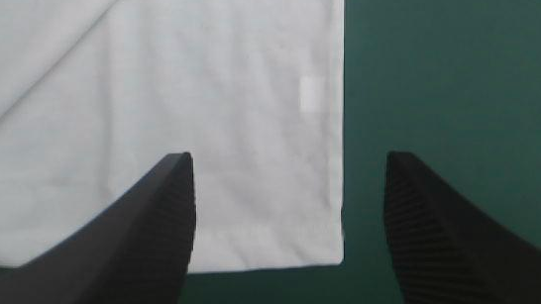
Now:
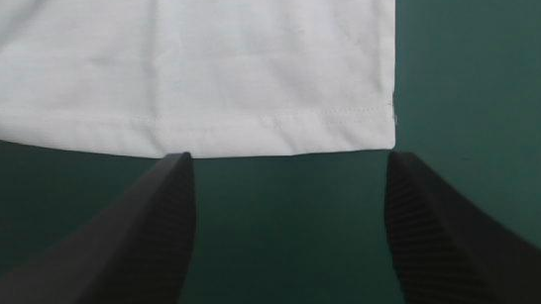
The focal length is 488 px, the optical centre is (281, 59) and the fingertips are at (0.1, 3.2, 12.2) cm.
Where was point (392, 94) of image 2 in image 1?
[340, 212]
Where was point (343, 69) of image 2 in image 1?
[294, 187]
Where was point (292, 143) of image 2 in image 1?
[245, 258]
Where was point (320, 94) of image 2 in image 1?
[272, 211]
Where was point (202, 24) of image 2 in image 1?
[157, 145]
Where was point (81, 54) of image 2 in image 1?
[37, 177]
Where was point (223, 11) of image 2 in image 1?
[178, 133]
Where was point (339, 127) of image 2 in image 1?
[290, 242]
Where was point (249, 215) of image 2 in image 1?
out of view
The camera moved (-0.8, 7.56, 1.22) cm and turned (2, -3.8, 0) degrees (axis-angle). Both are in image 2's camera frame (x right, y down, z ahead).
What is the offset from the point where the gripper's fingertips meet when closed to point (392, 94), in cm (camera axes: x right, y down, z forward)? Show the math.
Same point in image 1: (340, 212)
Lens distortion: small
Corrected for the turn = (340, 212) rotated by (-2, 3.8, 0) degrees = (374, 233)
Parallax in y = 233 - 94 = 139 px
Pixels from centre = 233 - 59 = 174 px
Depth = (focal length * move down - pixels from centre * move ahead) / parallax = (488 * 7.56 - 174 * 1.22) / 139 = (3689.28 - 212.28) / 139 = 3477 / 139 = 25.0 cm
Right of the camera = (x - centre x) * depth / focal length = (392 - 281) * 25.0 / 488 = 5.7 cm
Down from the camera = (y - centre y) * depth / focal length = (94 - 59) * 25.0 / 488 = 1.8 cm
From the fingertips = (right, down, depth) - fingertips = (5.7, 1.8, 25.0) - (0.1, 3.2, 12.2) = (5.6, -1.4, 12.8) cm
Between the fingers? no
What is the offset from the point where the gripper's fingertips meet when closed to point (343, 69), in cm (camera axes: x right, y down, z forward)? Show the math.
Same point in image 1: (294, 187)
Lens distortion: small
Corrected for the turn = (294, 187) rotated by (-2, 3.8, 0) degrees = (327, 206)
Parallax in y = 206 - 69 = 137 px
Pixels from centre = 206 - 59 = 147 px
Depth = (focal length * move down - pixels from centre * move ahead) / parallax = (488 * 7.56 - 147 * 1.22) / 137 = (3689.28 - 179.34) / 137 = 3509.94 / 137 = 25.6 cm
Right of the camera = (x - centre x) * depth / focal length = (343 - 281) * 25.6 / 488 = 3.3 cm
Down from the camera = (y - centre y) * depth / focal length = (69 - 59) * 25.6 / 488 = 0.5 cm
From the fingertips = (right, down, depth) - fingertips = (3.3, 0.5, 25.6) - (0.1, 3.2, 12.2) = (3.2, -2.7, 13.4) cm
Between the fingers? no
